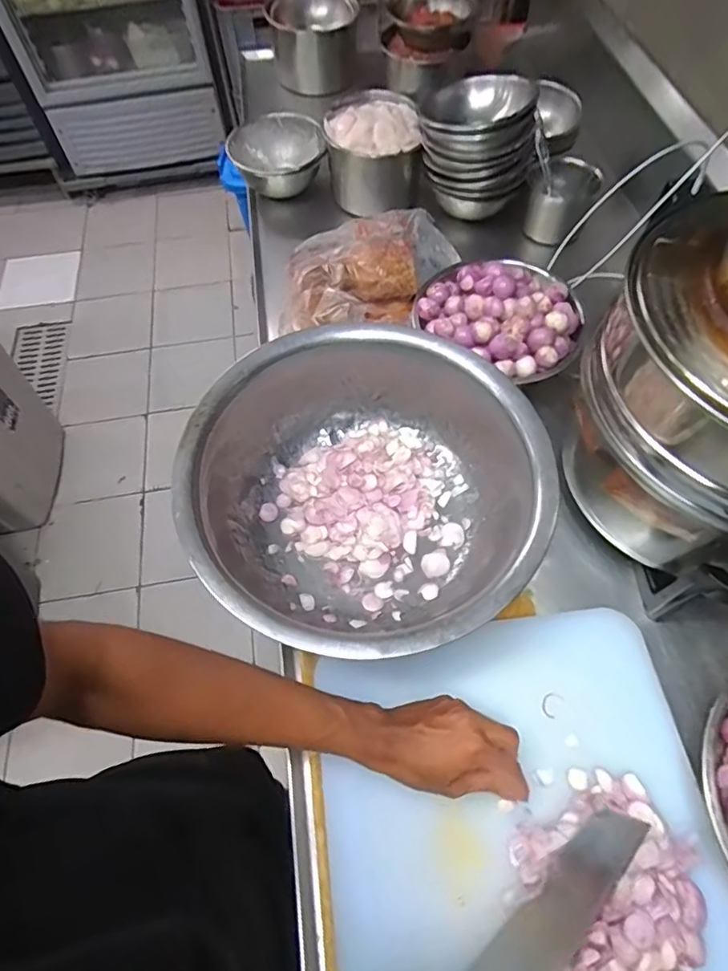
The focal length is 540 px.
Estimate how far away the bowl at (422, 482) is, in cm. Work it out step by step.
Opposite edges: (170, 491), (558, 491)
True size ≈ 43.4 cm
Size in pixels = 558 − 170 = 388 px
Depth = focal length × true size / size in pixels = 540 × 43.4 / 388 = 60.4 cm
